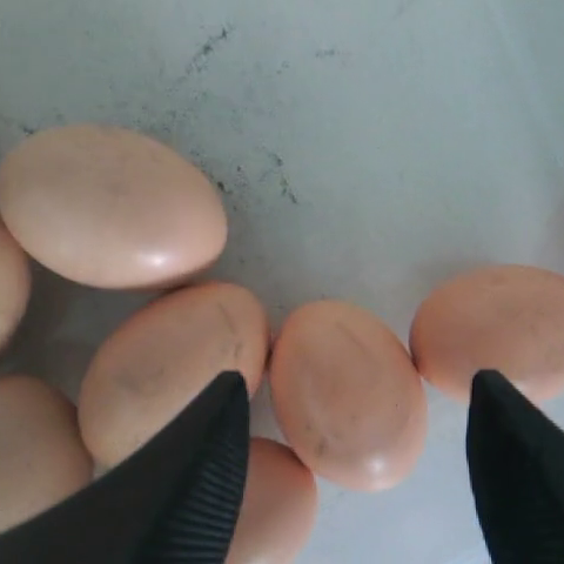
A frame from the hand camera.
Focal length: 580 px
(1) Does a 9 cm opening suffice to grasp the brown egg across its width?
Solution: Yes.
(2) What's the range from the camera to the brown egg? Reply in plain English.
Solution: The brown egg sits 15.7 cm from the camera.
